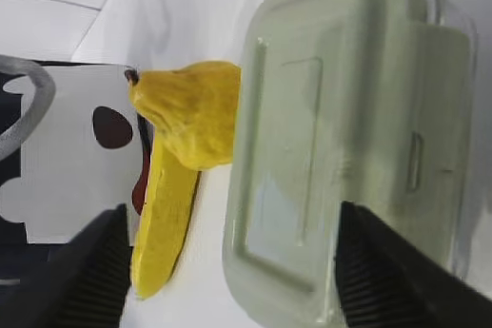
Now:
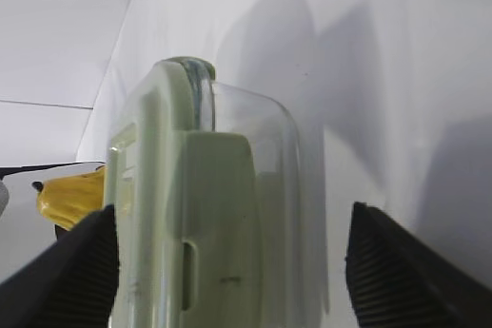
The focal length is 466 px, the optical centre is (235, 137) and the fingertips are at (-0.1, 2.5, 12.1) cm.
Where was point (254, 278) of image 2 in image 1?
[458, 173]
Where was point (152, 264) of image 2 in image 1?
[367, 152]
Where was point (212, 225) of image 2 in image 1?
[435, 121]
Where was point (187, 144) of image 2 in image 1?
[424, 36]
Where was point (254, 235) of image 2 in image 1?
[461, 135]
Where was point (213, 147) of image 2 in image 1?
[444, 41]
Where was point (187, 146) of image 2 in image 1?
[424, 38]
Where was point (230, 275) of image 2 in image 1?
[448, 167]
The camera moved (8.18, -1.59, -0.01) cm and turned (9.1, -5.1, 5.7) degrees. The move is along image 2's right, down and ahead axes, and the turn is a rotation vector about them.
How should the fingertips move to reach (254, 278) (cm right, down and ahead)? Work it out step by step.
In image 1: (458, 173)
Lens distortion: small
With the camera's turn undone = (458, 173) rotated by (-9.1, 5.1, -5.7) degrees = (524, 226)
Disparity in x = 524 - 254 = 270 px
Pixels from centre = 524 - 235 = 289 px
Depth = (focal length · move right - pixels from centre · move ahead) / disparity = (466 · 8.18 - 289 · (-0.01)) / 270 = (3811.88 - (-2.89)) / 270 = 3814.77 / 270 = 14.1 cm
Right of the camera = (x - centre x) · depth / focal length = (254 - 235) · 14.1 / 466 = 0.6 cm
Down from the camera = (y - centre y) · depth / focal length = (278 - 137) · 14.1 / 466 = 4.3 cm
From the fingertips = (right, down, depth) - fingertips = (0.6, 4.3, 14.1) - (-0.1, 2.5, 12.1) = (0.7, 1.8, 2.0) cm
If I closed now, would that point be between the fingertips? no
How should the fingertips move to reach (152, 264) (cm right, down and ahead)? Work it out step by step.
In image 1: (367, 152)
Lens distortion: small
With the camera's turn undone = (367, 152) rotated by (-9.1, 5.1, -5.7) degrees = (420, 213)
Disparity in x = 420 - 152 = 268 px
Pixels from centre = 420 - 235 = 185 px
Depth = (focal length · move right - pixels from centre · move ahead) / disparity = (466 · 8.18 - 185 · (-0.01)) / 268 = (3811.88 - (-1.85)) / 268 = 3813.73 / 268 = 14.2 cm
Right of the camera = (x - centre x) · depth / focal length = (152 - 235) · 14.2 / 466 = -2.5 cm
Down from the camera = (y - centre y) · depth / focal length = (264 - 137) · 14.2 / 466 = 3.9 cm
From the fingertips = (right, down, depth) - fingertips = (-2.5, 3.9, 14.2) - (-0.1, 2.5, 12.1) = (-2.4, 1.4, 2.1) cm
If I closed now, would that point be between the fingertips? no
